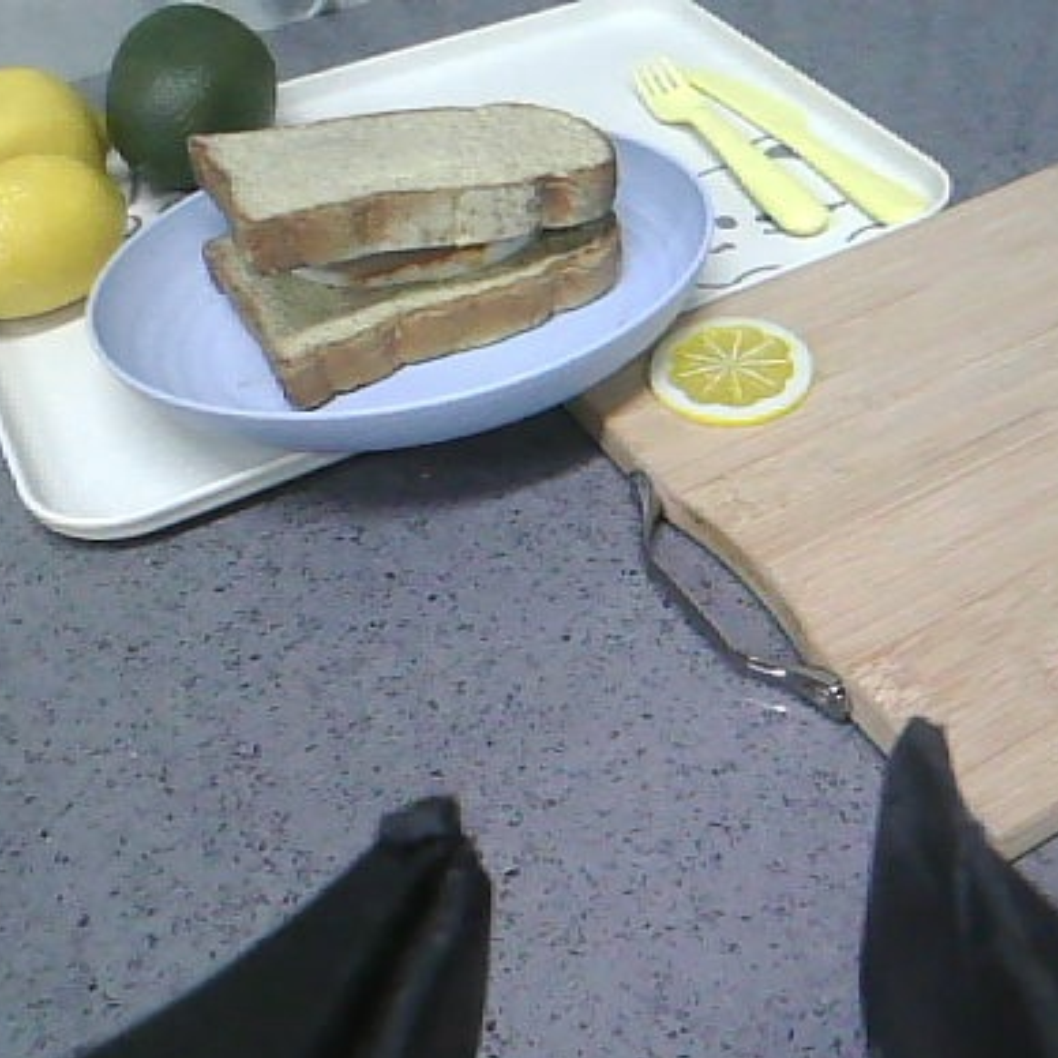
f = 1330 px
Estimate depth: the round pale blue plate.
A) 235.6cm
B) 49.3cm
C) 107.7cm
B
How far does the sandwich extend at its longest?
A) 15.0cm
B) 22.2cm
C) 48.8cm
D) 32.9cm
A
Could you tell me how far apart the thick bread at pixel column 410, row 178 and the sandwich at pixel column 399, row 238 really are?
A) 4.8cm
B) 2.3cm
B
